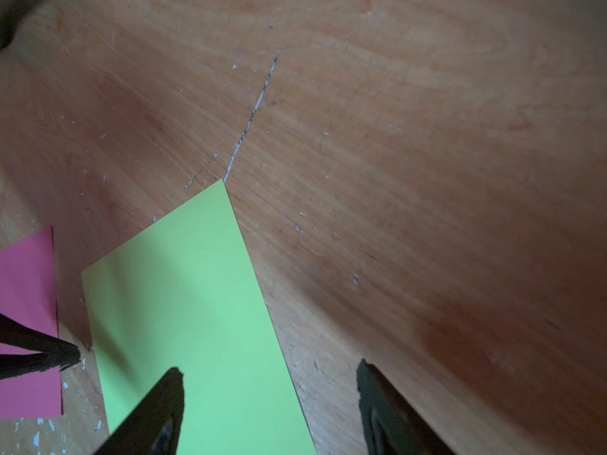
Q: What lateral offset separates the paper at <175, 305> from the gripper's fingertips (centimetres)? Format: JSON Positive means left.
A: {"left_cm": 6.5}
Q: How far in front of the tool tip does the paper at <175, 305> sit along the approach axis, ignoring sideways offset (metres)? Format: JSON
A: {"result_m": 0.073}
